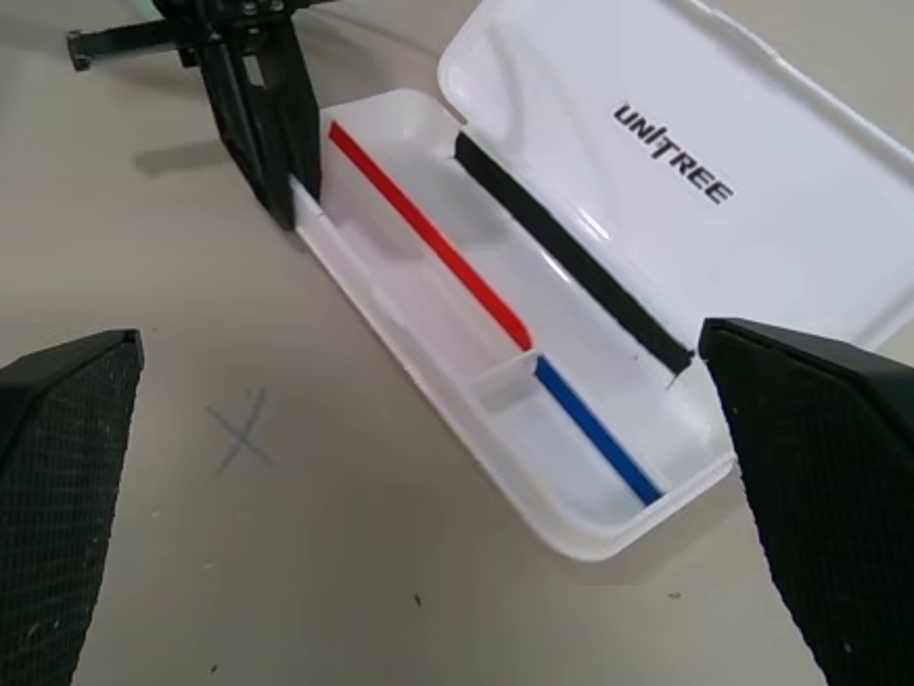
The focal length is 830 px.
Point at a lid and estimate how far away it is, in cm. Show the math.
Location: (726, 189)
Opposite edges: (478, 10), (900, 324)
Size in the image = √((900 - 478)² + (324 - 10)²) = 526 px
Real size ≈ 19.0 cm
Distance = focal length × real size / size in the image = 830 × 19.0 / 526 = 30.0 cm
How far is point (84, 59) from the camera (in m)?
0.282
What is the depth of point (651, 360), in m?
0.299
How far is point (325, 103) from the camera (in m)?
0.366
